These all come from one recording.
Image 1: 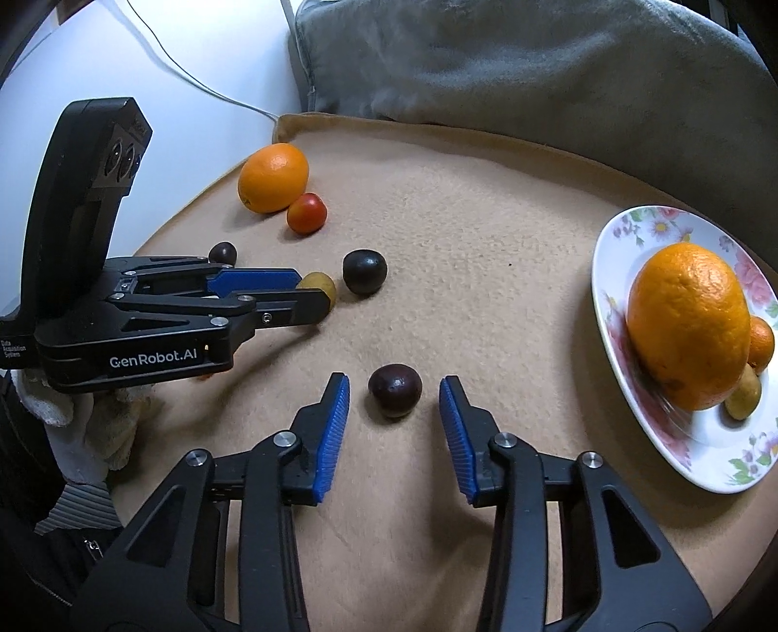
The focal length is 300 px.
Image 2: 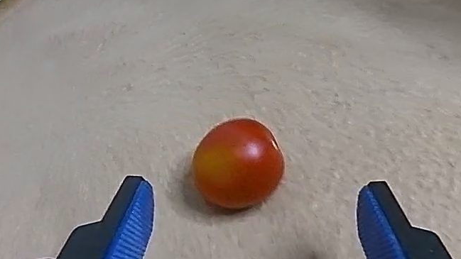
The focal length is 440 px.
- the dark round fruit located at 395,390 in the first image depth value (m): 0.12
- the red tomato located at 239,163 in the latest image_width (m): 0.03
